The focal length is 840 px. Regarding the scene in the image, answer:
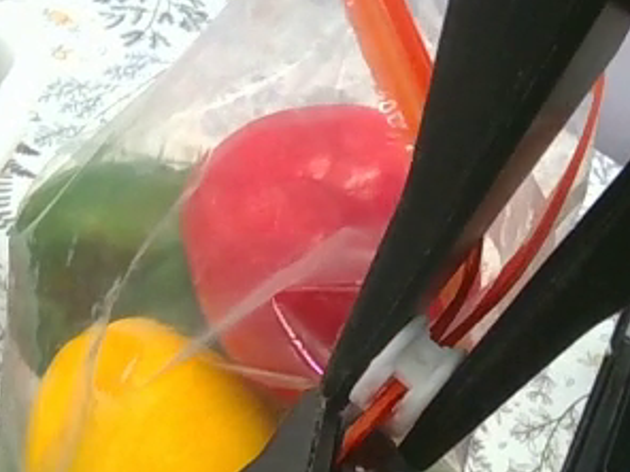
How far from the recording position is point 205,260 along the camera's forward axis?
7.86 inches

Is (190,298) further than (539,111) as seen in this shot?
Yes

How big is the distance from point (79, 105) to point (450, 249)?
0.429 m

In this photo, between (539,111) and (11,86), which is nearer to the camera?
(539,111)

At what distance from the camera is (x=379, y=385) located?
0.372 ft

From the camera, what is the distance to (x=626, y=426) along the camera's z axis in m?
0.450

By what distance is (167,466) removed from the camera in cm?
18.5

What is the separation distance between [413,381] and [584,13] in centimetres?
5.2

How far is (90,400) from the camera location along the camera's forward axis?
199 mm

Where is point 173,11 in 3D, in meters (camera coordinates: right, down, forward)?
(-0.099, -0.156, 0.606)

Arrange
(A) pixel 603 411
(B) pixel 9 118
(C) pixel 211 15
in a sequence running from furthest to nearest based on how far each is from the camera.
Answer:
(C) pixel 211 15
(A) pixel 603 411
(B) pixel 9 118

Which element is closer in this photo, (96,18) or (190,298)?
(190,298)

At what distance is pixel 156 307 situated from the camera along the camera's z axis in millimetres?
206

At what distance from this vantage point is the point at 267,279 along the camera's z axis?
0.186 meters

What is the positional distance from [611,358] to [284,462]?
0.437 meters

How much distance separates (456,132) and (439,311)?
3.1cm

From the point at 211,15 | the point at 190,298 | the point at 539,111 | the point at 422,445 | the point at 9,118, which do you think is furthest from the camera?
the point at 211,15

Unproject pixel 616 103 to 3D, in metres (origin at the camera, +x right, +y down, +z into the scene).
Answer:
(0.255, -0.112, 0.708)

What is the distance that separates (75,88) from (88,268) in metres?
0.306

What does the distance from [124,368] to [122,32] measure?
1.334 feet

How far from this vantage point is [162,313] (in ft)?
0.672

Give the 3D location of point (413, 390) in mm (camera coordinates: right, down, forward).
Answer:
(13, 21, 111)

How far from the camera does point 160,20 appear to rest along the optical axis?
591mm
